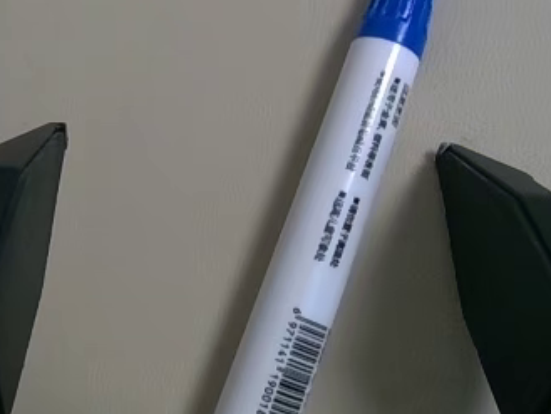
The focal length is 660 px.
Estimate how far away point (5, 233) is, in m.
0.09
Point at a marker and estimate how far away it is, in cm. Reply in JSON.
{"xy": [268, 384], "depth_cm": 10.0}
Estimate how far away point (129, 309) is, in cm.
12.0
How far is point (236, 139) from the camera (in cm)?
12.5
